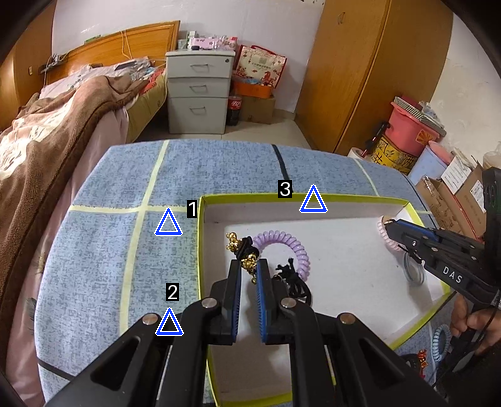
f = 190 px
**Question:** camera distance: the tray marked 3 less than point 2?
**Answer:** no

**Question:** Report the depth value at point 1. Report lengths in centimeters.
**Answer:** 16.5 cm

